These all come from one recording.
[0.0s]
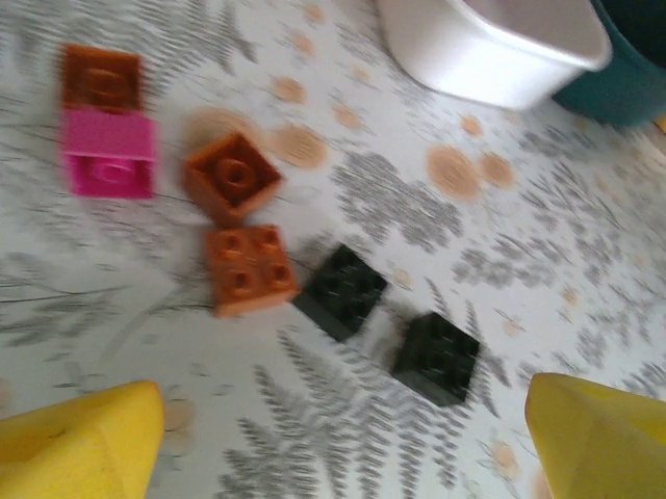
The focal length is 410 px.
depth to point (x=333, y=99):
24.8 centimetres
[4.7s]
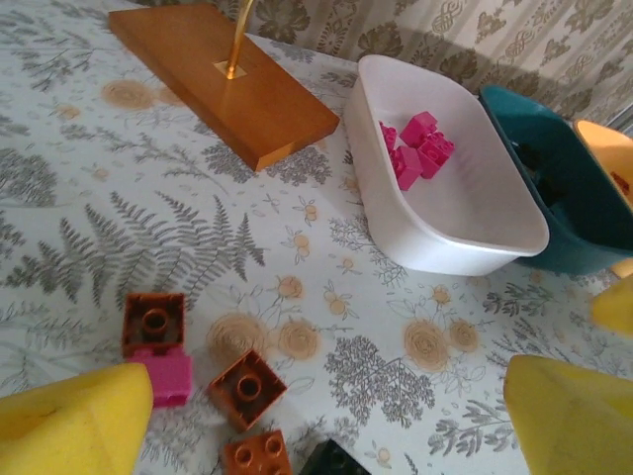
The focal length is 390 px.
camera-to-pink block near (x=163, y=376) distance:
19.2 centimetres
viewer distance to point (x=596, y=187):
46.2 centimetres
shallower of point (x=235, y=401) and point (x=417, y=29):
Point (x=235, y=401)
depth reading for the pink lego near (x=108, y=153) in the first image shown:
14.5 centimetres
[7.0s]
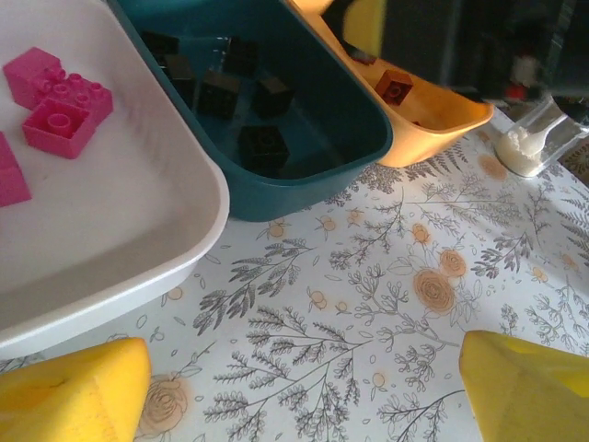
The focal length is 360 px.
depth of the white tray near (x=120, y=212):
24.5 centimetres
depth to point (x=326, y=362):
23.9 centimetres
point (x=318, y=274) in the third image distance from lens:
27.3 centimetres
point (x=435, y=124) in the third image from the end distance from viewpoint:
27.8 centimetres
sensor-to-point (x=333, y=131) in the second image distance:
40.9 centimetres
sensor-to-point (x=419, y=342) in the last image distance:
27.0 centimetres
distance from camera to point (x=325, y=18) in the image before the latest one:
48.4 centimetres
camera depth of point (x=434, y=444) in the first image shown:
18.5 centimetres
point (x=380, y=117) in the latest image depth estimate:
29.6 centimetres
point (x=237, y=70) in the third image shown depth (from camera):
36.0 centimetres
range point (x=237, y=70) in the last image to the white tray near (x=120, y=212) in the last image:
19.6 centimetres
